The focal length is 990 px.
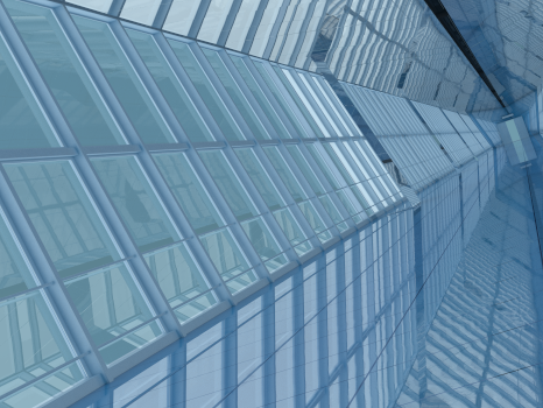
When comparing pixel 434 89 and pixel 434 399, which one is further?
pixel 434 89

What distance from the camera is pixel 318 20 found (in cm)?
1878

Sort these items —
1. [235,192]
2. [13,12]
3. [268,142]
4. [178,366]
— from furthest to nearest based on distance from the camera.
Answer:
[13,12]
[235,192]
[268,142]
[178,366]

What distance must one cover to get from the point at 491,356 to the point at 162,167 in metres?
26.6

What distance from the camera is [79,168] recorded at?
38.7 ft

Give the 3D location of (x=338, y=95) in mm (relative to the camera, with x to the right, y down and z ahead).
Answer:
(1719, -2695, 26023)

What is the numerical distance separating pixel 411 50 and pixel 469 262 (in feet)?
61.7

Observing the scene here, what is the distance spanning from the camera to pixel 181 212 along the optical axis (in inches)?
536

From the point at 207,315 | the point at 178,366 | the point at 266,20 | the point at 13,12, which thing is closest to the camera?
the point at 178,366

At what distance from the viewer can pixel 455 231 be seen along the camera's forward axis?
13.4 meters

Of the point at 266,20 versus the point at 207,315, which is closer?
the point at 207,315

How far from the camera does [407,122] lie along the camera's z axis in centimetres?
4429

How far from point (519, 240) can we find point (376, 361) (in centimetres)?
405

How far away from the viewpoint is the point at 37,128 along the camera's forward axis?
35.2 meters

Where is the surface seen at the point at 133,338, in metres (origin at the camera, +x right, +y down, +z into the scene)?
(-4.02, 3.67, 32.04)

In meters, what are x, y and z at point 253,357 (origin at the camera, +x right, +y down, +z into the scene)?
(-0.12, 1.05, 8.02)

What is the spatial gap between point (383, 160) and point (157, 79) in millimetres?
10643

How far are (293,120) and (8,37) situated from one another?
2732 cm

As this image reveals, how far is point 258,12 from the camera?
55.3 ft

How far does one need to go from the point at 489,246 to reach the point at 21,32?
99.0ft

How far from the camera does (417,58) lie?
1197 inches

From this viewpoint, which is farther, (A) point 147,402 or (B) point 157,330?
(B) point 157,330

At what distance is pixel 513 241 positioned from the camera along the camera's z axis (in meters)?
9.75
